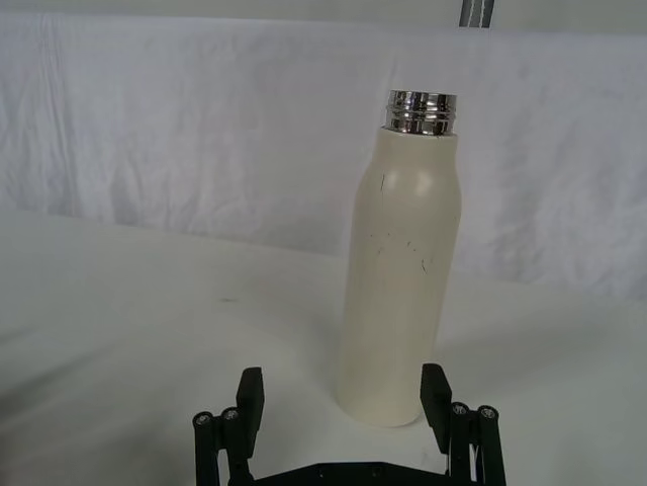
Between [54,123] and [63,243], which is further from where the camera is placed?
[54,123]

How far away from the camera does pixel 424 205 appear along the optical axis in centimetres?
23.0

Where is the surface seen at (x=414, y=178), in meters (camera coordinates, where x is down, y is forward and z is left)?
(-0.040, 0.226, -0.050)

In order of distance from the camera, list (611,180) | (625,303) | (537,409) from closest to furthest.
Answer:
1. (537,409)
2. (625,303)
3. (611,180)

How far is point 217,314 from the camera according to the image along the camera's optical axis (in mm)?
418

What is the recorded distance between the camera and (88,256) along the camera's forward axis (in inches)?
20.86

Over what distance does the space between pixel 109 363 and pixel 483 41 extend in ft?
1.827

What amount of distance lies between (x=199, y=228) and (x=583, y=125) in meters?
0.596

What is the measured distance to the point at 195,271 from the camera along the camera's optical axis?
506 mm

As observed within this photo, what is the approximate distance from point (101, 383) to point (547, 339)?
1.356 ft

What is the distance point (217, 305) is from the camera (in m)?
0.436

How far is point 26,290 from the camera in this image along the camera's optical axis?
1.459 ft

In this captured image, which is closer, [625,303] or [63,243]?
[625,303]

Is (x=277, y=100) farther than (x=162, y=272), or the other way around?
(x=277, y=100)

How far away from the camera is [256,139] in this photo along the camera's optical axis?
606 millimetres

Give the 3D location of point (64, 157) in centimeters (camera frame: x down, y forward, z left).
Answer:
(-15.9, 68.4, 45.6)

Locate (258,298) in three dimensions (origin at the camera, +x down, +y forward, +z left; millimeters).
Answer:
(56, 455, 79)

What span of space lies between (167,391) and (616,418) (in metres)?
0.349

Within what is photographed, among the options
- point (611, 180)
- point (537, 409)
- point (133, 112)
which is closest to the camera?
point (537, 409)

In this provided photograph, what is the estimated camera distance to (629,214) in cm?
55.4

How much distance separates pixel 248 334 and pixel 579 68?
0.517 metres

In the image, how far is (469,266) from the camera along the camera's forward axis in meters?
0.617

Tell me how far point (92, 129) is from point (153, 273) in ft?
1.075
